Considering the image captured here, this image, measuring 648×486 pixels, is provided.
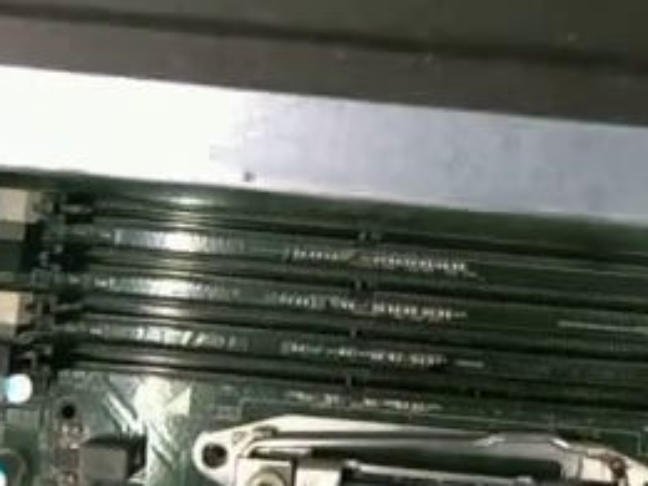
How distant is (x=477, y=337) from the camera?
210 millimetres

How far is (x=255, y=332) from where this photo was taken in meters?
0.215

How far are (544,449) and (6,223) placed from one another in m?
0.118

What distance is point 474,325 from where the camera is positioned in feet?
0.687

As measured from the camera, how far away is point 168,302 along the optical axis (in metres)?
0.216

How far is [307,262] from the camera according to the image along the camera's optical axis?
21.3cm

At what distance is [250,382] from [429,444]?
0.132 ft

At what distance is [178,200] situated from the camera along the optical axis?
21.1cm

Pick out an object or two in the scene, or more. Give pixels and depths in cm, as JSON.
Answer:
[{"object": "cover", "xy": [434, 452], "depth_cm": 21.1}]

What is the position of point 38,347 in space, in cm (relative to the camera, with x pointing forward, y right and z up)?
(21.3, -5.7, -2.1)

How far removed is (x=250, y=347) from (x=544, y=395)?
0.207 ft

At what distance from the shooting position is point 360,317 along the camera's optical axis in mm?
212

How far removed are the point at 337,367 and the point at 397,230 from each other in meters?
0.032

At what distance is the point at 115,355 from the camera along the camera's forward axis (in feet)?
0.718

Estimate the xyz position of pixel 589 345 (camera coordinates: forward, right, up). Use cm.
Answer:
(20.6, 5.6, -2.2)
